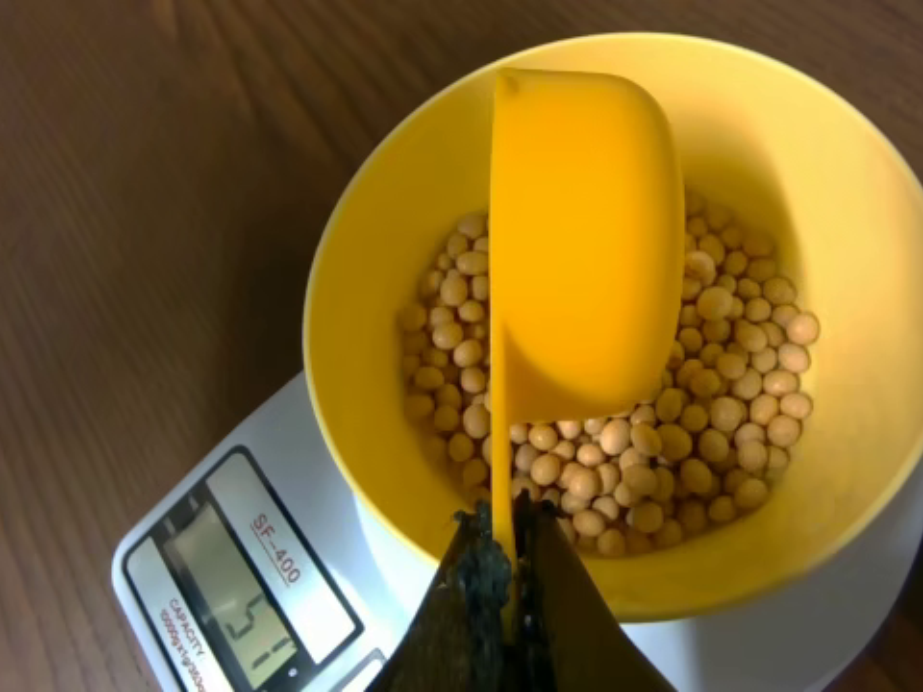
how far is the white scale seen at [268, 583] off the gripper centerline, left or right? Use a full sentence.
The arm's lateral step to align the jaws with the white scale seen at [268, 583] is 2.5 inches left.
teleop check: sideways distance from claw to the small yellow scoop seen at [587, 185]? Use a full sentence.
The TCP must translate sideways to align with the small yellow scoop seen at [587, 185], by 0.5 inches right.
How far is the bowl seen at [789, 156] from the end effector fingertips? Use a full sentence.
The gap between the jaw tips and the bowl seen at [789, 156] is about 4.1 inches.
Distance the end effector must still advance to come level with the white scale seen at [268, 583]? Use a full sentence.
The remaining forward travel before the fingers are even with the white scale seen at [268, 583] is 2.4 inches.
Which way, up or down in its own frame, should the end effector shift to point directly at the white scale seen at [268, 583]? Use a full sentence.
For pointing at the white scale seen at [268, 583], the required vertical shift in gripper coordinates is down.
